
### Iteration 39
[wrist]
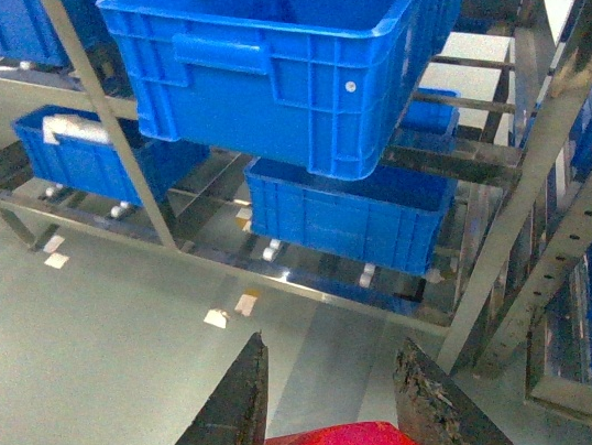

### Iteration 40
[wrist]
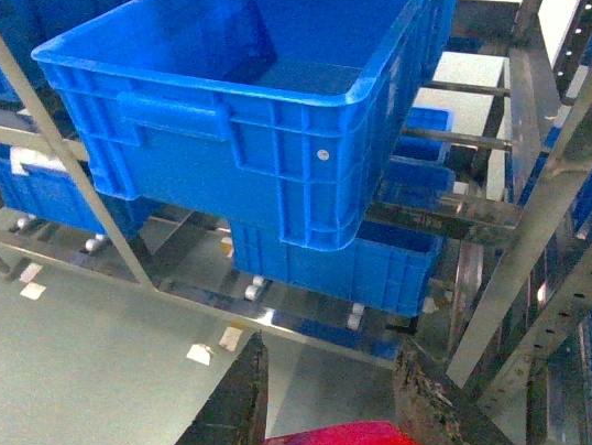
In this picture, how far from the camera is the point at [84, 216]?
106.2 centimeters
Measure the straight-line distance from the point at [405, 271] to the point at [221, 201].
46.3 centimeters
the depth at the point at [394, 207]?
51.2 centimeters
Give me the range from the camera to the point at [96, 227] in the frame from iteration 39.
109.9 centimeters
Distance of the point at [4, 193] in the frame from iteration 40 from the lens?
113.1 centimeters
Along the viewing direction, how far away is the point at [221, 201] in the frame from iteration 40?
45.6 centimeters
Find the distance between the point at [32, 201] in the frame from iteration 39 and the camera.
118.0 centimeters
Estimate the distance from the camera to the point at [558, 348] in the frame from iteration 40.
73.3 centimeters
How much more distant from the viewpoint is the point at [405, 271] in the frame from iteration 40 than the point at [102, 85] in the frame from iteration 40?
40.1 centimeters
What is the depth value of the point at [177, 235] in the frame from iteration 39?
101.4 centimeters
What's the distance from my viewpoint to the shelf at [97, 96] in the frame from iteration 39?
72.2 centimeters
